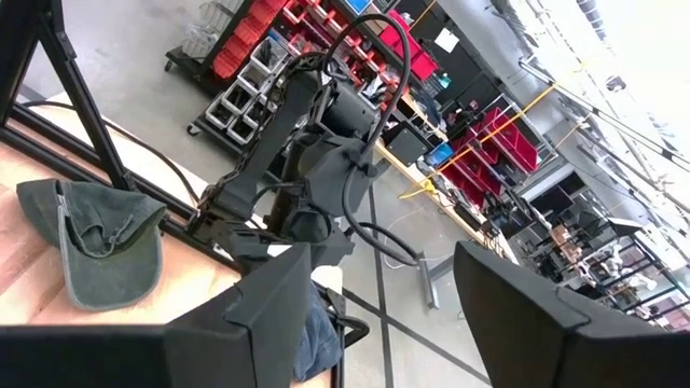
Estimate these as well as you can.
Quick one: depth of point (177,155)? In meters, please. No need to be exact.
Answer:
about 2.0 metres
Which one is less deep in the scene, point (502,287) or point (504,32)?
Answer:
point (502,287)
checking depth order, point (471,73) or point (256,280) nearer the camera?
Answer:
point (256,280)
